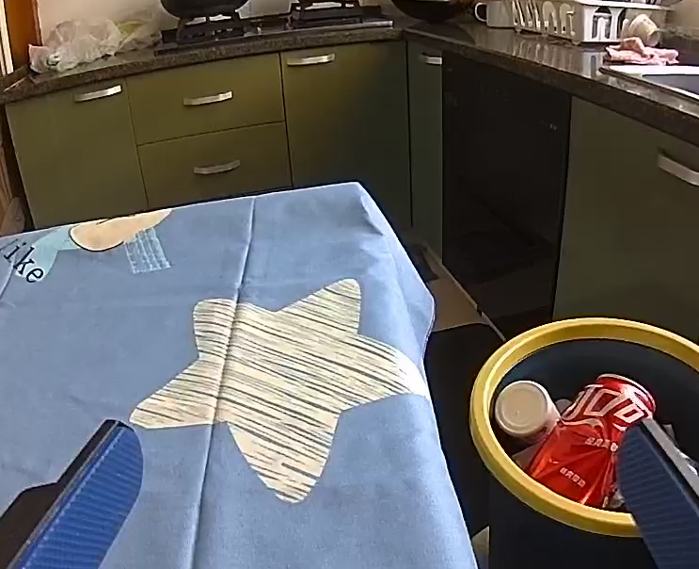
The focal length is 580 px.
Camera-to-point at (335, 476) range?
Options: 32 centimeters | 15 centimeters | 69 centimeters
32 centimeters
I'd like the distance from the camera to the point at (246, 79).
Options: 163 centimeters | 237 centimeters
163 centimeters
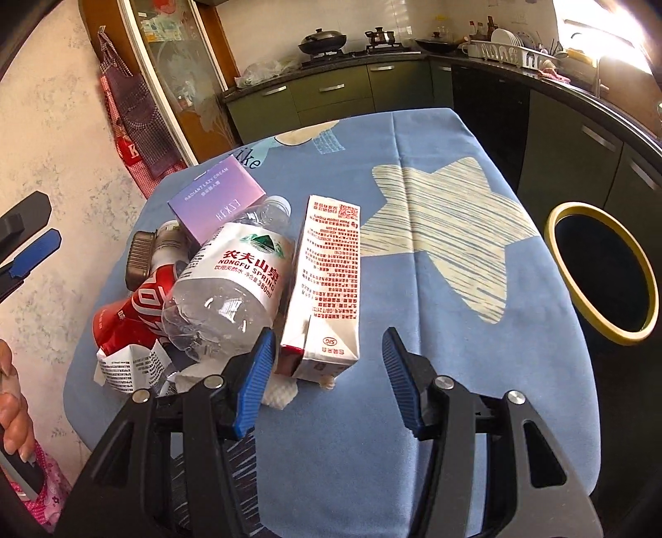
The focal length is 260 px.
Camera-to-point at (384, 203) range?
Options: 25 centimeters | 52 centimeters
25 centimeters
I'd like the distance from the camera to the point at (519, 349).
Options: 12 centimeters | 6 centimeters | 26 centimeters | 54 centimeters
12 centimeters
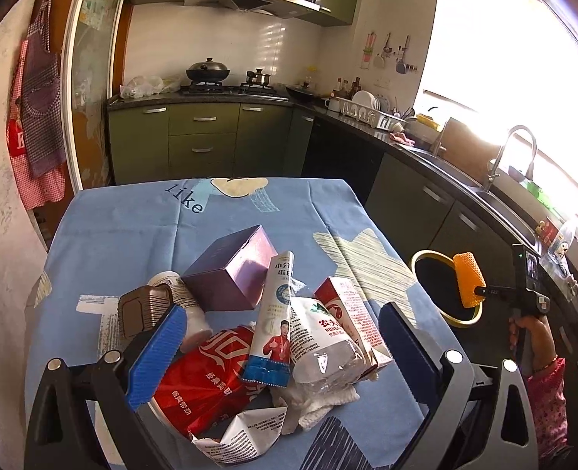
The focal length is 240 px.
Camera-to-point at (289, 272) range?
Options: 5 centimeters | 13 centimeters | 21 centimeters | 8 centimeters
21 centimeters
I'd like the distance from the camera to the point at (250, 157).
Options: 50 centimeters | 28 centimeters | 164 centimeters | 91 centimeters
164 centimeters
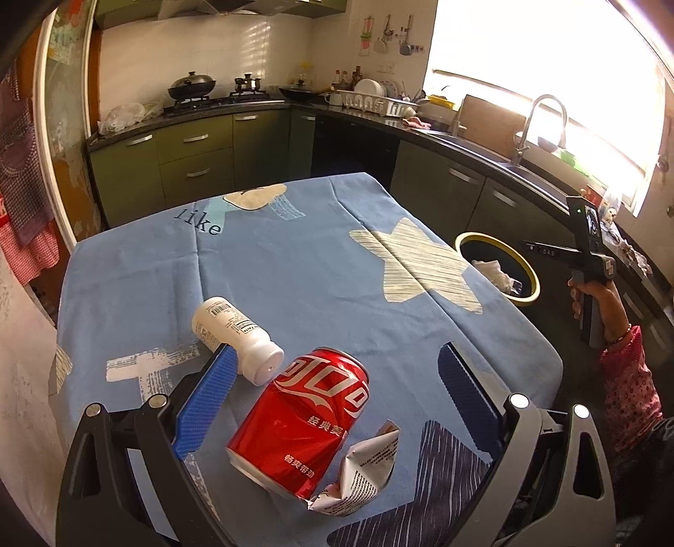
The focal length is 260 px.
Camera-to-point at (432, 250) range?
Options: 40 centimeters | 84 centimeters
40 centimeters
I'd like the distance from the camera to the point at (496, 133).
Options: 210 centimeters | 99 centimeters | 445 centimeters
99 centimeters
